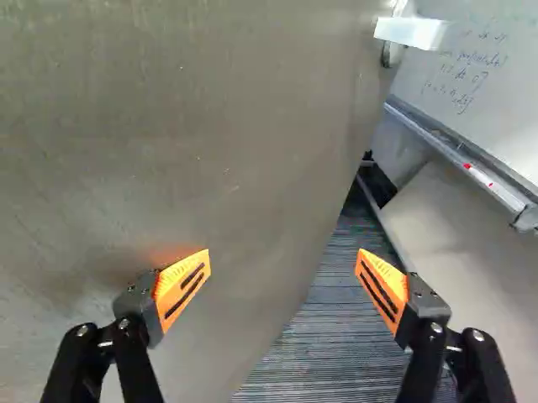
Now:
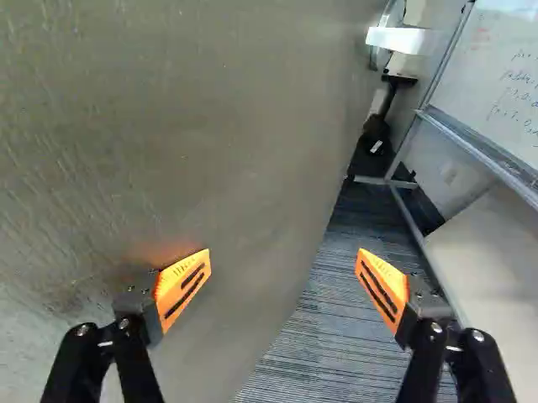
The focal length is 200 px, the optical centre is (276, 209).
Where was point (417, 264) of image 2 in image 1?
[376, 233]
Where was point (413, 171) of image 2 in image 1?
[370, 150]
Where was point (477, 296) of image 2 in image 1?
[426, 254]
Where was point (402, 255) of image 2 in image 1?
[363, 227]
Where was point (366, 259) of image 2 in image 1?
on the gripper
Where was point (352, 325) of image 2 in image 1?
[320, 294]
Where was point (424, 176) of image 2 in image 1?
[379, 154]
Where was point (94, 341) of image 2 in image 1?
on the gripper
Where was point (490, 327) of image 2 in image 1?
[437, 278]
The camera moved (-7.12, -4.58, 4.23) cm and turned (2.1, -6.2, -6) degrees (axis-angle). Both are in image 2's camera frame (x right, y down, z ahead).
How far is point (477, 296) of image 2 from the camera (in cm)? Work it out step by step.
Same point in image 1: (426, 254)
Lens distortion: too large to triangulate
Estimated depth ≈ 89.7 cm
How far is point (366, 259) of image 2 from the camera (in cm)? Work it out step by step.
Same point in image 1: it moves with the camera, so can't triangulate
Estimated depth ≈ 16.2 cm
